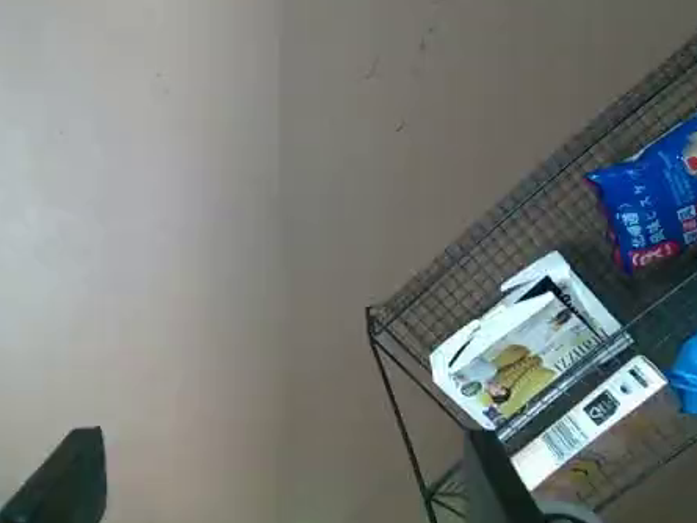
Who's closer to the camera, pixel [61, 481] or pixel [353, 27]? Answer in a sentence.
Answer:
It's pixel [61, 481].
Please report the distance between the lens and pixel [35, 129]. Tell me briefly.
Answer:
54.5 cm from the camera.
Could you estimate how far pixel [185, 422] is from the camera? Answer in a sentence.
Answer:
I'd say 63.7 cm.
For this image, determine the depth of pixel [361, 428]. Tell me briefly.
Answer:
About 63.6 cm.
